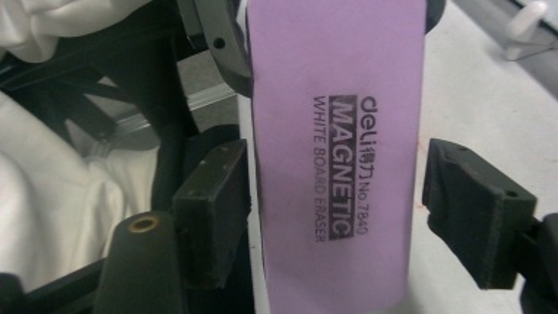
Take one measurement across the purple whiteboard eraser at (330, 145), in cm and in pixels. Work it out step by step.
True size ~ 4.5 cm
Edge pixels: (256, 145), (415, 145)
Apparent size = 415 - 256 = 159 px
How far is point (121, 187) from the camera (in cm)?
28.2
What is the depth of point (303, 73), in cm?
8.3
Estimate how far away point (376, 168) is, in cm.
9.1
